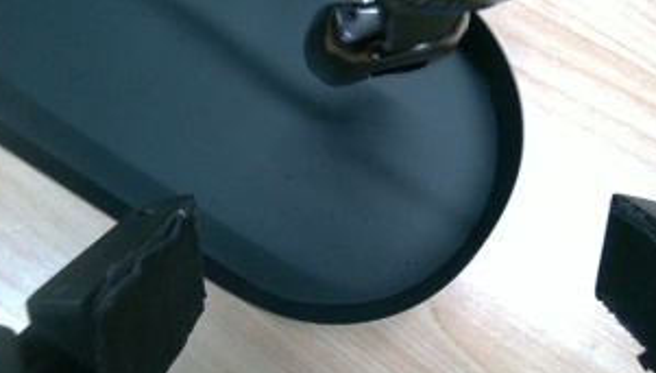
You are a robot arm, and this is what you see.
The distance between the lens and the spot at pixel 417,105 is 21.8 centimeters.
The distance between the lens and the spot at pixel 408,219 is 21.5 centimeters.
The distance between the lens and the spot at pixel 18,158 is 22.8 centimeters.
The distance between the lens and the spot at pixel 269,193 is 22.0 centimeters.
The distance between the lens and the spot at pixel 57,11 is 23.1 centimeters.
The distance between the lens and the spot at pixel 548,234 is 21.2 centimeters.
